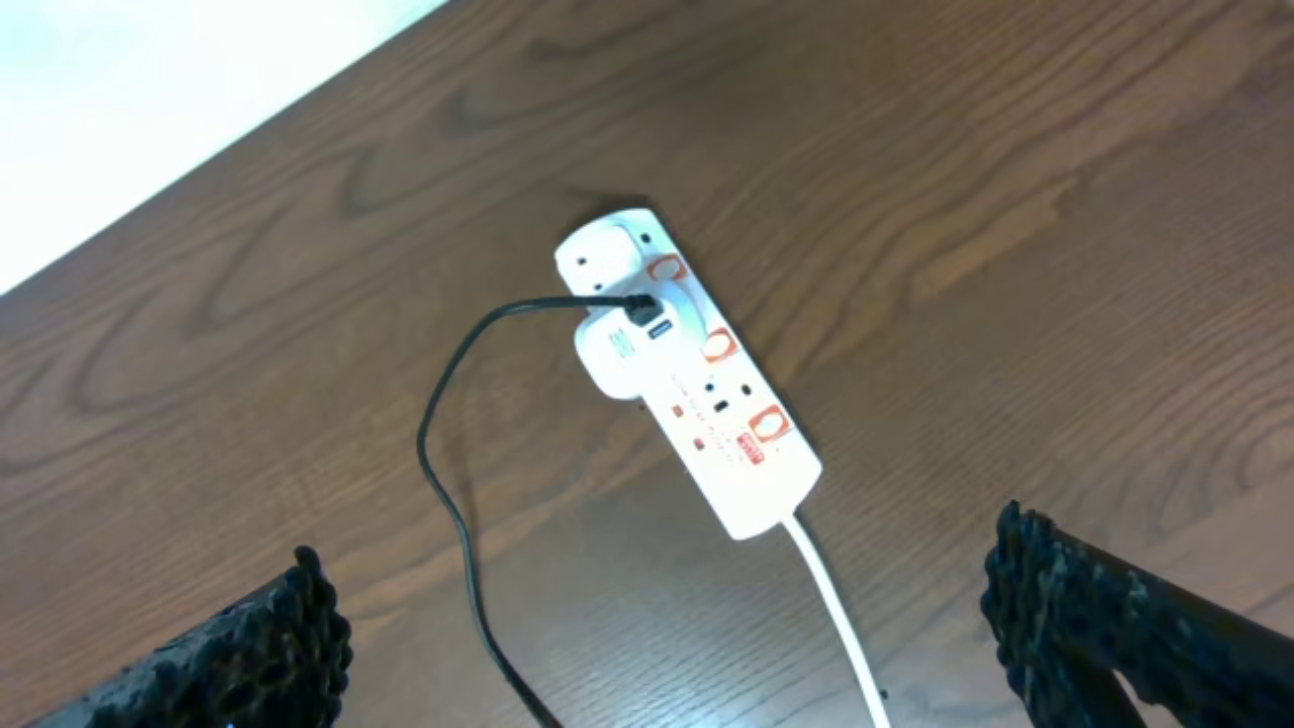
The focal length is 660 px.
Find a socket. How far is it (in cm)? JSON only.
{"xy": [668, 356], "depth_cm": 35.2}
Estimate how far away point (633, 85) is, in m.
0.437
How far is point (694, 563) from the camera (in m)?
0.393
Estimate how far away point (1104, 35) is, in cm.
40.0
